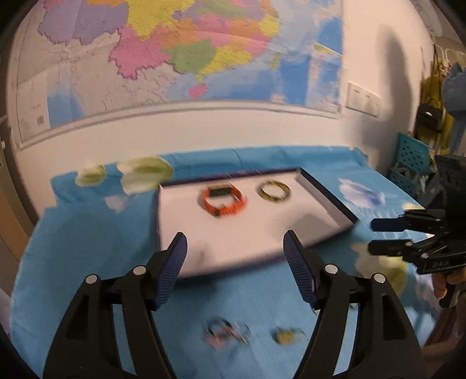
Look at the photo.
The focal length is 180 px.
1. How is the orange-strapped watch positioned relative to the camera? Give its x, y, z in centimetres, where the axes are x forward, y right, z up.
(31.2, -1.8, -0.4)
